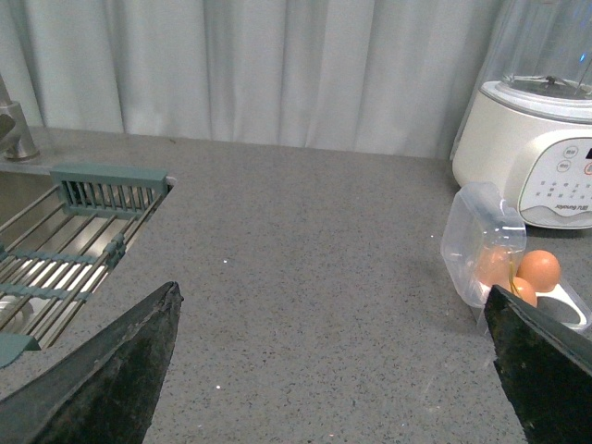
the green-edged rack located at 75,240 depth: 58.7 centimetres
the box located at 481,244 range from camera: 33.7 centimetres
pixel 200,269-pixel 18,21 closer to camera: Pixel 200,269
